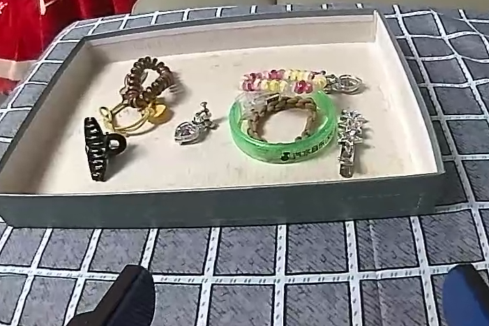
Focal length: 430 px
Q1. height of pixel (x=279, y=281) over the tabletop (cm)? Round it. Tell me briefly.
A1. Pixel (x=279, y=281) is 0 centimetres above the tabletop.

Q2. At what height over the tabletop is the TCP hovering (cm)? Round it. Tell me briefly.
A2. The tool tip's height over the tabletop is 8 centimetres.

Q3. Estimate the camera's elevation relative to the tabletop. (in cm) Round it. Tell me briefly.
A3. The camera is 20 centimetres above the tabletop.

